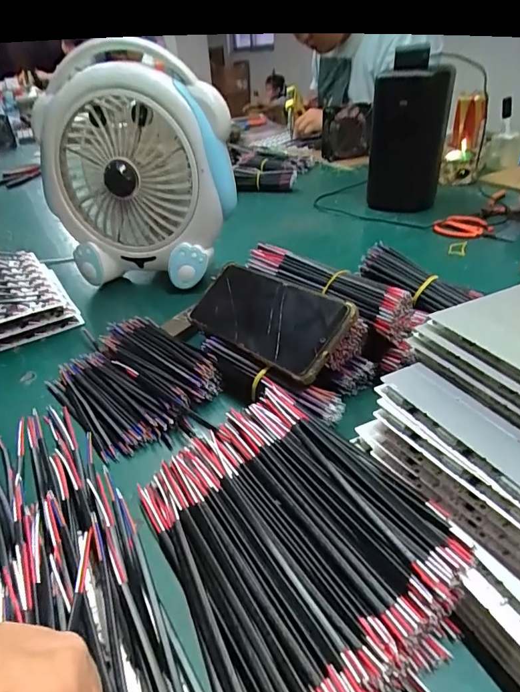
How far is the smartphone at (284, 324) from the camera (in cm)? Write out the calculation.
Edge pixels: (213, 281), (333, 351)
True span parallel to the image plane ≈ 12.6 cm
Span in pixels = √((333 - 213)² + (351 - 281)²) = 139 px
Focal length ≈ 440 px
Depth = focal length × true span / span in pixels = 440 × 12.6 / 139 = 39.9 cm
